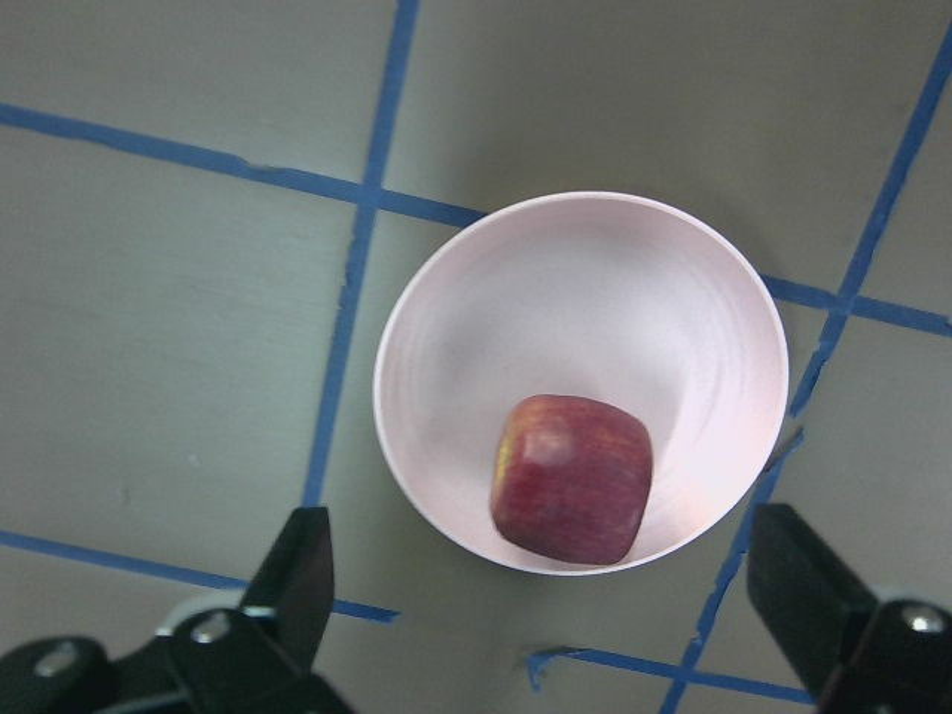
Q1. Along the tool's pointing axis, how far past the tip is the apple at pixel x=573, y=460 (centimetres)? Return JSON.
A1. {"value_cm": 12.9}

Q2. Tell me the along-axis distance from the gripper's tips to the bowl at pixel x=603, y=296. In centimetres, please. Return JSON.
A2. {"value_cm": 19.0}

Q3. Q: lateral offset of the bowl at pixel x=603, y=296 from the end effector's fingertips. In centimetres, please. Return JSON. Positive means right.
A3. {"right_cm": 4.0}

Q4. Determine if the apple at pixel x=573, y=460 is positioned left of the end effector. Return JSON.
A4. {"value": false}

